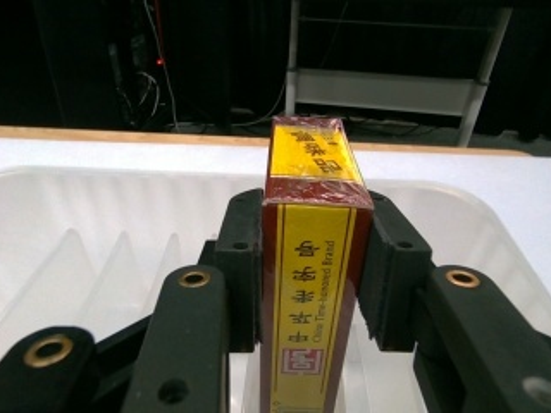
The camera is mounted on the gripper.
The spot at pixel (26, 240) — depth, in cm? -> 19.0 cm.
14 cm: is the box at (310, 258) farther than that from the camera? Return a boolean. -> False
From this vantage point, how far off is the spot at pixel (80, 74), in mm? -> 1346 mm.
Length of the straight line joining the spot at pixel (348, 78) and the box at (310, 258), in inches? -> 68.3 in.
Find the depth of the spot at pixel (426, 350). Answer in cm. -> 7.1 cm.
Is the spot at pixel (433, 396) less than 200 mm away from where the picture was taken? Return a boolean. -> True
